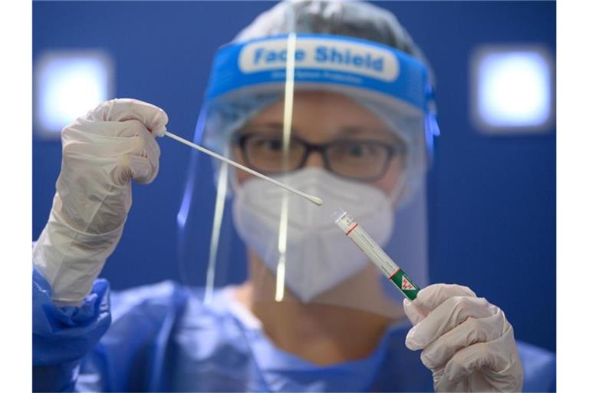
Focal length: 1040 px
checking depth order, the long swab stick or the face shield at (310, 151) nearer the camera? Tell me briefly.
Going with the long swab stick.

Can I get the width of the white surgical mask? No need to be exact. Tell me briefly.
The white surgical mask: about 0.13 m.

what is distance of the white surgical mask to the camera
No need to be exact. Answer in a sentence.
The camera is 0.84 m from the white surgical mask.

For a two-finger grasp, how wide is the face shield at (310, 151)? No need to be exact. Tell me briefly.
Close to 0.23 m.

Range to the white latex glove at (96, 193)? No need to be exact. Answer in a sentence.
I'd say 0.69 m.

